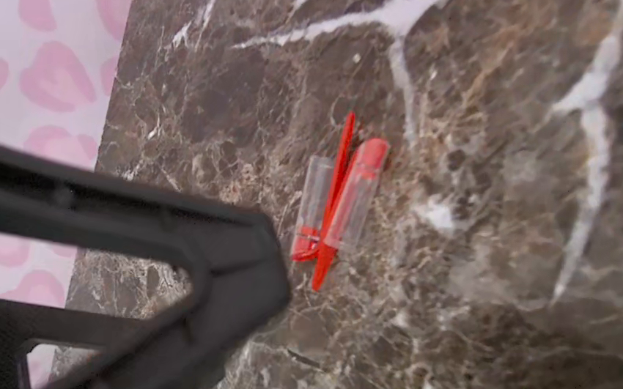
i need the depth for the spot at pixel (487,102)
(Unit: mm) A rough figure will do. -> 156mm
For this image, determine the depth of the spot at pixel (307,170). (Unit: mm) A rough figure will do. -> 201mm
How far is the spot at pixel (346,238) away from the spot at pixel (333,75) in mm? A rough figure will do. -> 62mm
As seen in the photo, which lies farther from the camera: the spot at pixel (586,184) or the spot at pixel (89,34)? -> The spot at pixel (89,34)
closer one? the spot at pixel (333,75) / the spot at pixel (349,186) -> The spot at pixel (349,186)
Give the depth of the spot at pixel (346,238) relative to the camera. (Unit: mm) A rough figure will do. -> 177mm
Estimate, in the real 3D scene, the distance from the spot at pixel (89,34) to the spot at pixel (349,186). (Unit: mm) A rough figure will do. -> 353mm
